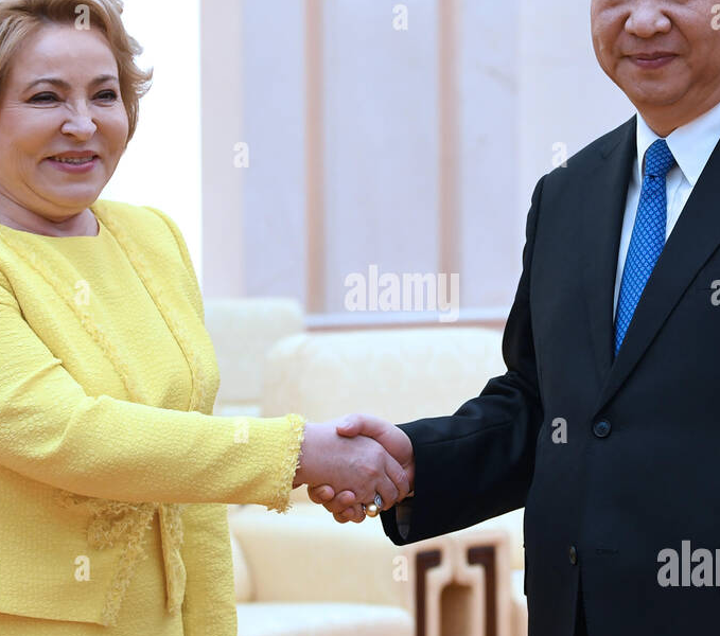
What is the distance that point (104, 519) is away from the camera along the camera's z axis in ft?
6.16

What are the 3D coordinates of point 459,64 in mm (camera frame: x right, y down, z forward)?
(421, -1070, 7032)

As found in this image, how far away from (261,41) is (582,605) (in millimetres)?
5070

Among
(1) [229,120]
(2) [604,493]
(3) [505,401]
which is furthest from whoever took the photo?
(1) [229,120]

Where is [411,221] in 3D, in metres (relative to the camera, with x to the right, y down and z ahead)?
(0.22, -0.41, 7.01)

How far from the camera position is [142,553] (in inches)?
75.0

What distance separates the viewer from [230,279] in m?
6.43

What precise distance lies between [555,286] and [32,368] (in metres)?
0.64

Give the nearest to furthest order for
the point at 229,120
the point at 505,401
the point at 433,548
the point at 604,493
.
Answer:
the point at 604,493, the point at 505,401, the point at 433,548, the point at 229,120

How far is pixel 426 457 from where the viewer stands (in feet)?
7.33

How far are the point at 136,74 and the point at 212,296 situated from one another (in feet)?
14.4

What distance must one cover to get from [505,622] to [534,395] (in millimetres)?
2116

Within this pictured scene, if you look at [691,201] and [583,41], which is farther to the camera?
[583,41]

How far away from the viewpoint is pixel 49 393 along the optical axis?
1804 mm

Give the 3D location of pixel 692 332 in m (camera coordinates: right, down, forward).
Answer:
(0.37, 0.02, 1.84)

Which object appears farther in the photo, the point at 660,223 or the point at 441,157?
the point at 441,157

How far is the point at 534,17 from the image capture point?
720cm

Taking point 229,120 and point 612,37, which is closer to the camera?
point 612,37

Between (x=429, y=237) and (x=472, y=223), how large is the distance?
192mm

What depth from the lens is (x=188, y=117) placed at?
21.2ft

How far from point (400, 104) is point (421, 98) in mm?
100

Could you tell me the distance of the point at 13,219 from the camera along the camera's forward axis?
6.42 ft

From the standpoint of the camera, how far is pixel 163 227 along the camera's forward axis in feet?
6.98
